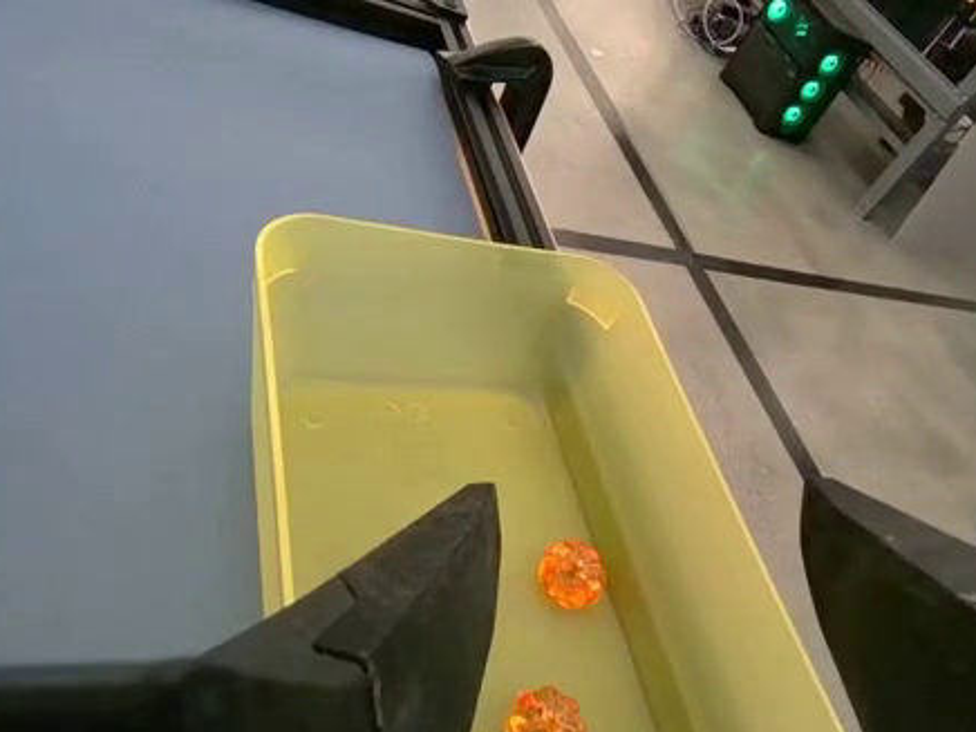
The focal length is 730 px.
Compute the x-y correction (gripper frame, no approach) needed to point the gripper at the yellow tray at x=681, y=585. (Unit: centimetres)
2.2 cm to the right and 8.0 cm down.
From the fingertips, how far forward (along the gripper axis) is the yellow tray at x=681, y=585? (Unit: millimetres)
Approx. 99 mm.
